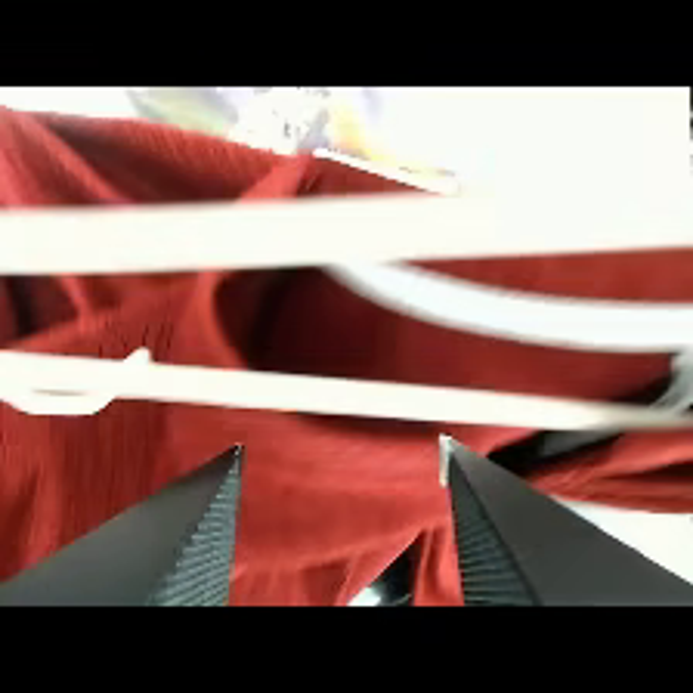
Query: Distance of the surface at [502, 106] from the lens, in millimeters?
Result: 634 millimeters.
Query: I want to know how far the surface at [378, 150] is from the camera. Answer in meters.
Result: 0.514 meters.
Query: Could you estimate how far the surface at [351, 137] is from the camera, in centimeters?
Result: 49.2 centimeters.
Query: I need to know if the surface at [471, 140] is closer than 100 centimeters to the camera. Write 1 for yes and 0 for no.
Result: 1
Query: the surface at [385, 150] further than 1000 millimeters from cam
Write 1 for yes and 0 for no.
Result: 0
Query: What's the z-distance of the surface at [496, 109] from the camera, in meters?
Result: 0.626 meters.
